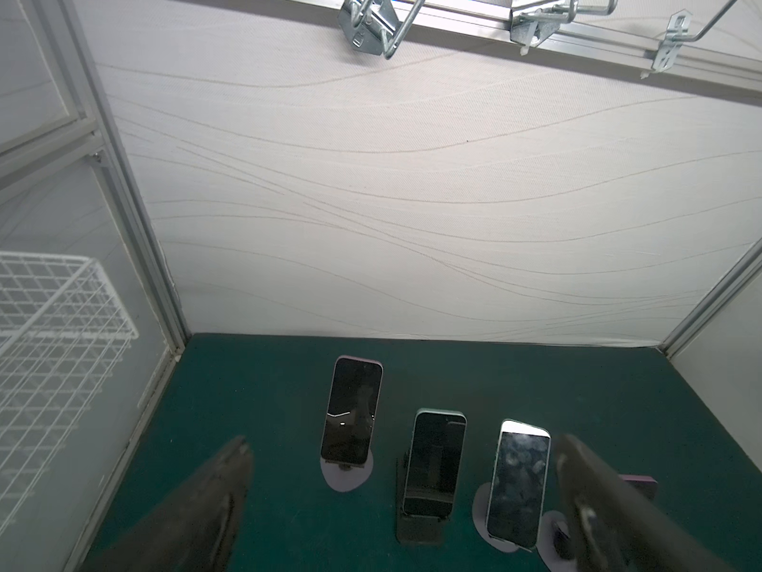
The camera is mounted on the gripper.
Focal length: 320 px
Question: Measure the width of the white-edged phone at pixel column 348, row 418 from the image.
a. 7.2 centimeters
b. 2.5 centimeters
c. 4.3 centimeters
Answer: a. 7.2 centimeters

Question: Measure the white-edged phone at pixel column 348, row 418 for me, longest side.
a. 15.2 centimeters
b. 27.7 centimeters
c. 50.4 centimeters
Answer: a. 15.2 centimeters

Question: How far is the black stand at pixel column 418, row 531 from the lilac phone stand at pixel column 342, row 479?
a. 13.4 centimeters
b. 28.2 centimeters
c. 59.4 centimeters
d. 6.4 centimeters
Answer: a. 13.4 centimeters

